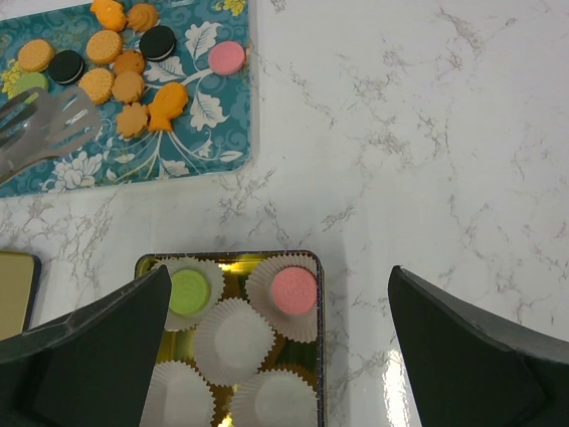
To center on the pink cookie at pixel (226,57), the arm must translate left.
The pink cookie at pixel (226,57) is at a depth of 46 centimetres.
